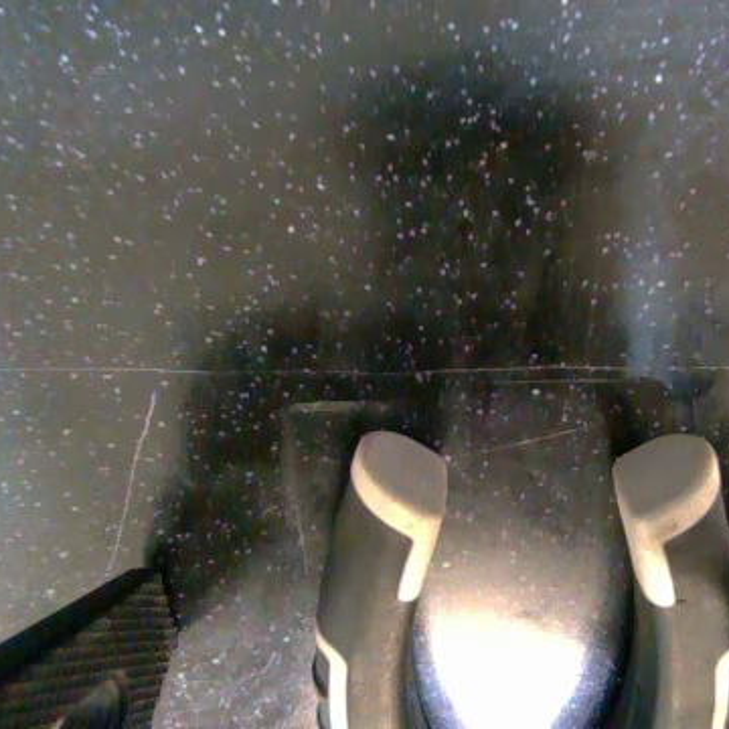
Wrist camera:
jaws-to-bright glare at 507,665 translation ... right by 0.6 centimetres, down by 1.0 centimetres, back by 0.2 centimetres
